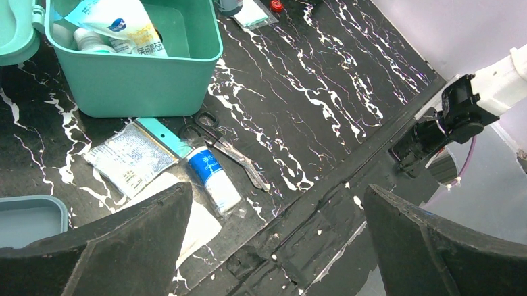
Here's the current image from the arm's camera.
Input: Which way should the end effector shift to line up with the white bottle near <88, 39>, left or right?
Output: With the gripper as reference, the white bottle near <88, 39> sits to the left.
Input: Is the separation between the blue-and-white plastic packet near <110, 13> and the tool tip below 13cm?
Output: no
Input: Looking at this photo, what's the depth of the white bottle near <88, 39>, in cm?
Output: The camera is separated from the white bottle near <88, 39> by 33.7cm.
